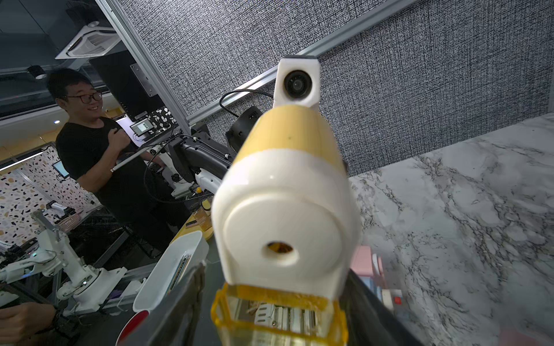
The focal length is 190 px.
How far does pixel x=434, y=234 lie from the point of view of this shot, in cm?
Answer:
39.7
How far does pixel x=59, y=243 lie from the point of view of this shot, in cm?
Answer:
69.9
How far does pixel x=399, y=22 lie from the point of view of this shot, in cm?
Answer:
51.2
